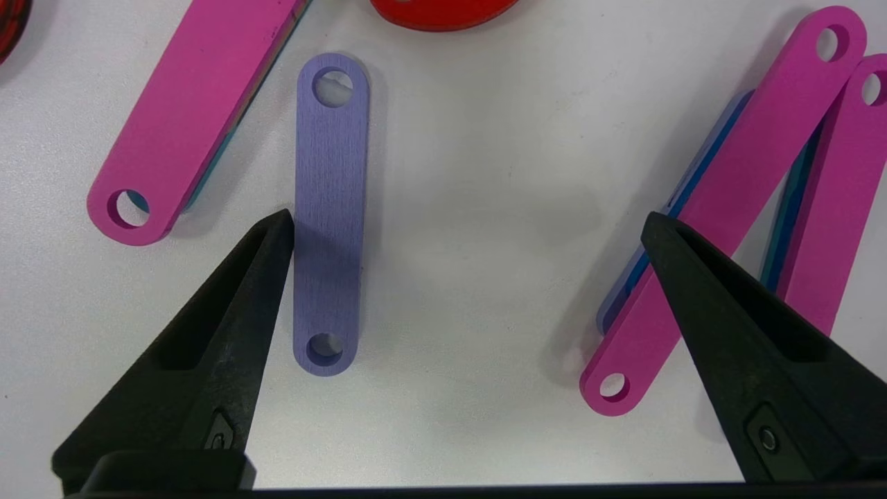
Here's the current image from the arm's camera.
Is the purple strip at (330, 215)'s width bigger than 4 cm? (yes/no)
no
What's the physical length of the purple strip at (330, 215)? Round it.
It measures roughly 3 in.
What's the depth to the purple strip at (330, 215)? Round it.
About 5 in from the camera.
